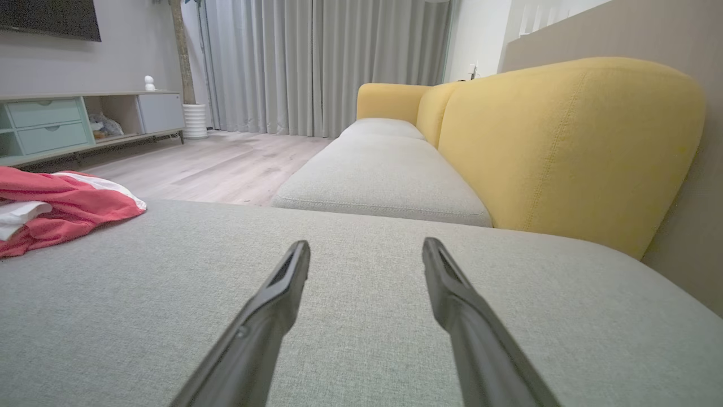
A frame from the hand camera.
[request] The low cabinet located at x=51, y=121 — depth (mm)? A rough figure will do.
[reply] Its depth is about 1619 mm.
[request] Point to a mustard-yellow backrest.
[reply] x=565, y=142
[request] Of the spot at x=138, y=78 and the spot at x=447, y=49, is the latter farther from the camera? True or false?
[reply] true
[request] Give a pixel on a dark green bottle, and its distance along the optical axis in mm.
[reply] I can't see the dark green bottle here.
